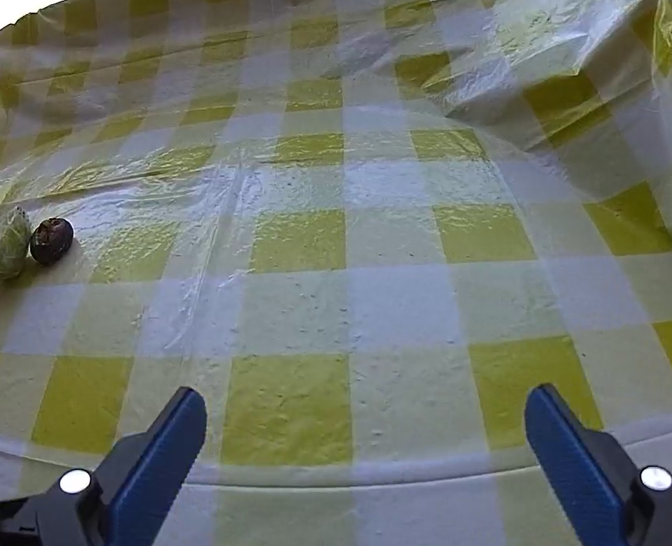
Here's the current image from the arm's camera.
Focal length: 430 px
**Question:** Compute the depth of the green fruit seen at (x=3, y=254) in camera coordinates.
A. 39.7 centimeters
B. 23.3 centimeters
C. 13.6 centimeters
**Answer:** B.

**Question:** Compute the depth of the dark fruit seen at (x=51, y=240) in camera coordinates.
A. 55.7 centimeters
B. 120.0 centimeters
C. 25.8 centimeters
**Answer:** C.

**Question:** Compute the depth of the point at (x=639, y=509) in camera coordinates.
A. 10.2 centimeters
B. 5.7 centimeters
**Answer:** B.

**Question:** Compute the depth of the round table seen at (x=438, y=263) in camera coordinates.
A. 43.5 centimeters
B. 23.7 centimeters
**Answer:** B.

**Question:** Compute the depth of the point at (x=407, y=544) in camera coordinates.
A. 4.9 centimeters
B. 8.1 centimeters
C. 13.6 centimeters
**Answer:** C.

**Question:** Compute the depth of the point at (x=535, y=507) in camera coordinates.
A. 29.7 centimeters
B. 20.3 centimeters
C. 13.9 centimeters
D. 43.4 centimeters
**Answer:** C.

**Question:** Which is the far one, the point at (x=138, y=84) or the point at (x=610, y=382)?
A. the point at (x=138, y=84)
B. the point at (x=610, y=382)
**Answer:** A.

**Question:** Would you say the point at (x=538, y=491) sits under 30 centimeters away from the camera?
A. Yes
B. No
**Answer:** A.

